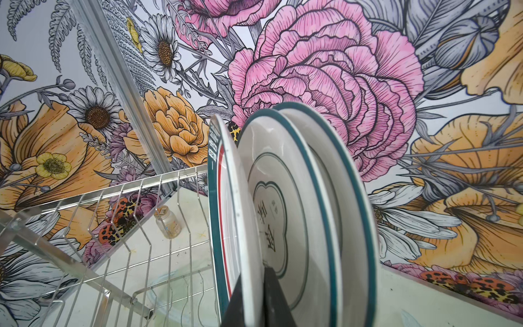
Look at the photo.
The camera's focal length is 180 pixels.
Q: Please, the length of the small jar?
A: 0.098 meters
Q: What's the 3D distance the small jar near (167,223) to the teal-and-red banded plate near (224,212)?
A: 0.390 meters
Q: Depth estimate for the small jar, please.
A: 0.494 meters
